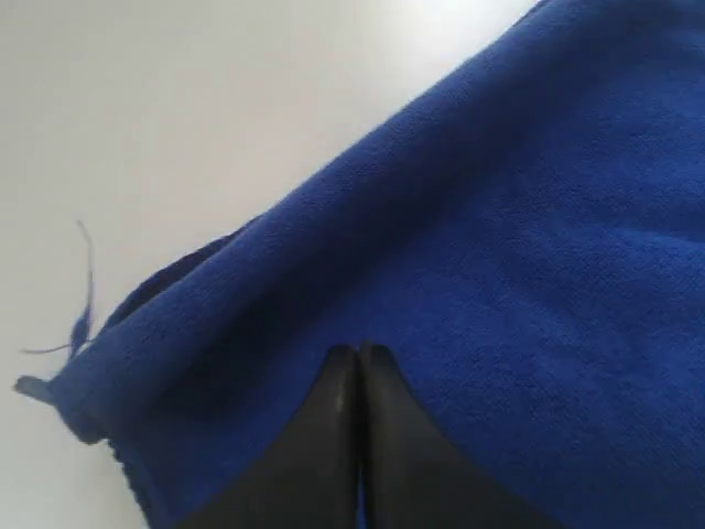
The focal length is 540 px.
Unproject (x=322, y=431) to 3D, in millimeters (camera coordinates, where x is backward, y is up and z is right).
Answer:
(-81, -29, -4)

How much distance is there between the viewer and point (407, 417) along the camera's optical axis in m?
0.09

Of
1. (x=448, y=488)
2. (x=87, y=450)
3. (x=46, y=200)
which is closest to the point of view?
(x=448, y=488)

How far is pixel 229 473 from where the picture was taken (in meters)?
0.17

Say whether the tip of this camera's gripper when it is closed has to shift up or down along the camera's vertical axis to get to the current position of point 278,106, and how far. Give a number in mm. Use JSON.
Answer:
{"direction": "up", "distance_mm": 90}

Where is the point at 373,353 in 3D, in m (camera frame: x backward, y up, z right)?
(-0.110, -0.023, 0.005)

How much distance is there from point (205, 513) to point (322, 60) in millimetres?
209

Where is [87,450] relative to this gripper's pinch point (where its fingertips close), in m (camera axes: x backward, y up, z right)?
(-0.066, -0.039, -0.091)

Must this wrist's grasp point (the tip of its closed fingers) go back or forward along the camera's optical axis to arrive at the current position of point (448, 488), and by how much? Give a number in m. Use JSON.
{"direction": "back", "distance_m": 0.053}

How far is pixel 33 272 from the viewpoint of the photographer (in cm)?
22.5

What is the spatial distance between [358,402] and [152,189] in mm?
169

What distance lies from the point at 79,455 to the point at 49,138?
14.9 centimetres

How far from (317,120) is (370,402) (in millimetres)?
157

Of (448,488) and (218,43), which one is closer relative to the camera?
(448,488)

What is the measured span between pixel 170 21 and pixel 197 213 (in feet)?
0.38

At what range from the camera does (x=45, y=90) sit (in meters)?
0.27

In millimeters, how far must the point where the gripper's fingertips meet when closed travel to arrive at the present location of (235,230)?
110

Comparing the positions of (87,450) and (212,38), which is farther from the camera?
(212,38)

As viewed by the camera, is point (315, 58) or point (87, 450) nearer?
point (87, 450)

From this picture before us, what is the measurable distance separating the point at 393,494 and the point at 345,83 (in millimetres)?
193

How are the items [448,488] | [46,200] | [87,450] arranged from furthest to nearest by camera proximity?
[46,200] → [87,450] → [448,488]

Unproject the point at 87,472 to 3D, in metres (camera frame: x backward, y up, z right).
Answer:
(-0.183, -0.077, -0.088)

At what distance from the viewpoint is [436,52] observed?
22.4cm

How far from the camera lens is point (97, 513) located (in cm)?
17.6

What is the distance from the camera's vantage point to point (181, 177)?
0.23m

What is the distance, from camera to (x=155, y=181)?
232mm

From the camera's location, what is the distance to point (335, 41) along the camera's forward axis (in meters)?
0.24
